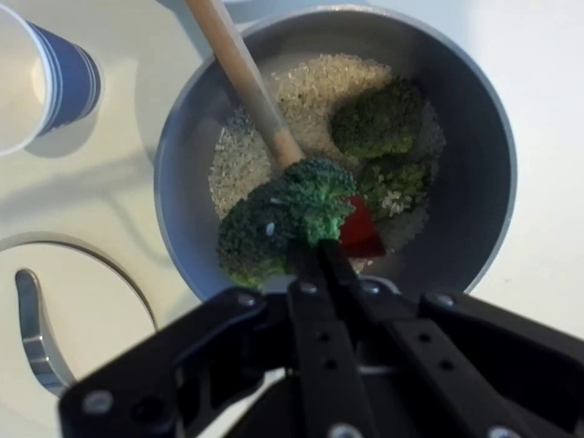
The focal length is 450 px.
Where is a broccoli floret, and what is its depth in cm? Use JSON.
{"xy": [377, 120], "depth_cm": 31.0}
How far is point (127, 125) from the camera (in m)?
0.368
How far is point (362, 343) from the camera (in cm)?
11.8
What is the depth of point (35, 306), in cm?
39.7
